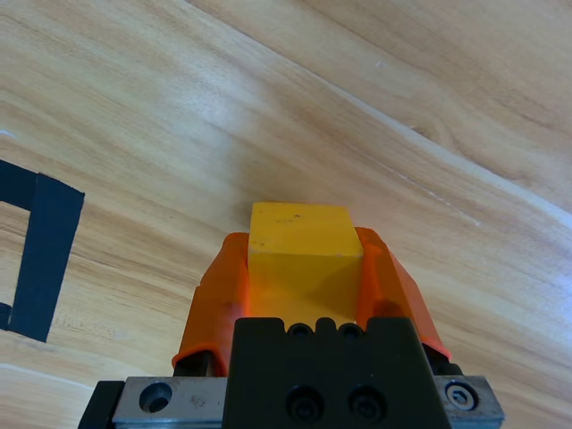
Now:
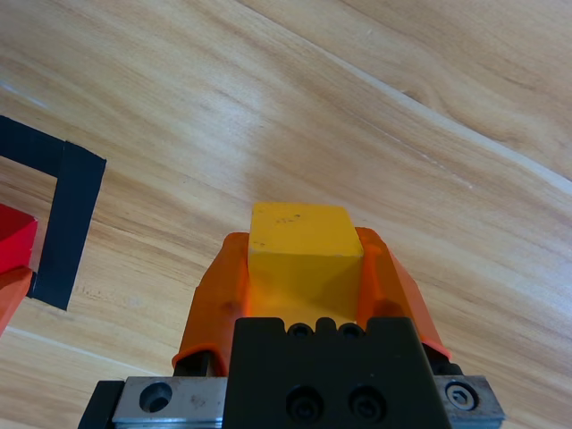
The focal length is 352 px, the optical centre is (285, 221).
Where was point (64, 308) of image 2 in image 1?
[44, 340]
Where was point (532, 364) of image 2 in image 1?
[525, 388]
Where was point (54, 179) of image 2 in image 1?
[27, 212]
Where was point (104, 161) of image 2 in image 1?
[82, 194]
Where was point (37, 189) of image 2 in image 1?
[7, 223]
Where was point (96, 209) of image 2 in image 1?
[75, 242]
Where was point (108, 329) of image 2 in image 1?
[92, 359]
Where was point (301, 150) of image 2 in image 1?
[300, 186]
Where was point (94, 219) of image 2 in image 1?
[73, 253]
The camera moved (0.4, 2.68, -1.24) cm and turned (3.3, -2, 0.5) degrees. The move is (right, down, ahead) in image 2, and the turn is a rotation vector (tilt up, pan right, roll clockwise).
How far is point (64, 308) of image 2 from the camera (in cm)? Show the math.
Match in image 1: (44, 340)
Lens distortion: small
Corrected for the turn = (44, 340) rotated by (-3.3, 2, -0.5) degrees = (58, 362)
Shift in y = 362 − 308 = 54 px
Pixels from centre = 362 − 221 = 141 px
Depth = (focal length × move down − pixels from centre × move ahead) ÷ shift = (352 × 2.68 − 141 × (-1.24)) ÷ 54 = (943.36 − (-174.84)) ÷ 54 = 1118.2 ÷ 54 = 20.7 cm
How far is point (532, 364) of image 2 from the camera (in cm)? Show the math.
Match in image 1: (525, 388)
Lens distortion: small
Corrected for the turn = (525, 388) rotated by (-3.3, 2, -0.5) degrees = (553, 416)
Shift in y = 416 − 364 = 52 px
Pixels from centre = 416 − 221 = 195 px
Depth = (focal length × move down − pixels from centre × move ahead) ÷ shift = (352 × 2.68 − 195 × (-1.24)) ÷ 52 = (943.36 − (-241.8)) ÷ 52 = 1185.16 ÷ 52 = 22.8 cm
